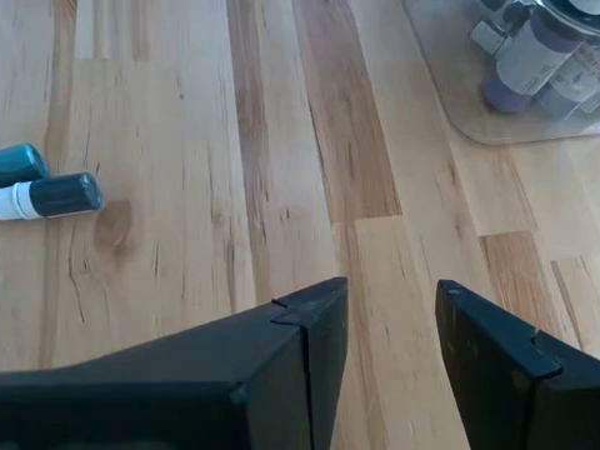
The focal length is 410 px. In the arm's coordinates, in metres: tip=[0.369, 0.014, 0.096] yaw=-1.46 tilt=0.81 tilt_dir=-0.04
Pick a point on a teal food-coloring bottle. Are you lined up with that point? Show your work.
Teal food-coloring bottle: pixel (3, 168)
Spot straight below the gripper: (346, 352)
Offset right in the picture ~ -0.168 m
Offset up in the picture ~ 0.075 m
Picture right, in the arm's axes = (cos(yaw), sin(yaw)) = (cos(-1.46), sin(-1.46)) = (0.111, -0.994)
Picture up, in the arm's axes = (-sin(yaw), cos(yaw)) = (0.994, 0.111)
Move = offset right * picture right + offset up * picture up = -0.168 * (0.111, -0.994) + 0.075 * (0.994, 0.111) = (0.056, 0.175) m
Target = tip + move = (0.369, 0.014) + (0.056, 0.175) = (0.425, 0.189) m
Distance to move = sqrt(0.056**2 + 0.175**2) = 0.184 m
Lined up (within 0.02 m)? 0.184 >= 0.02, so no
